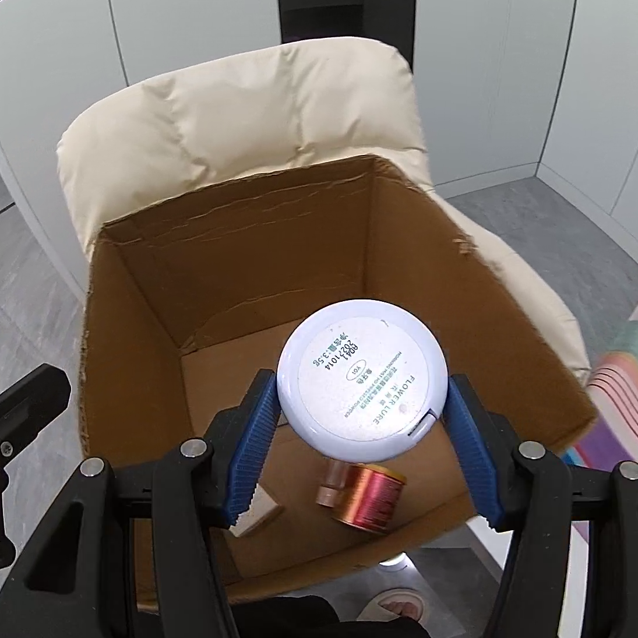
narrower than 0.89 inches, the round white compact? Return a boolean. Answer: false
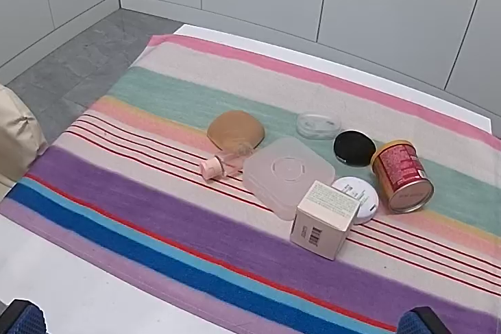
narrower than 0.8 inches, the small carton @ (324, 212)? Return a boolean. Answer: false
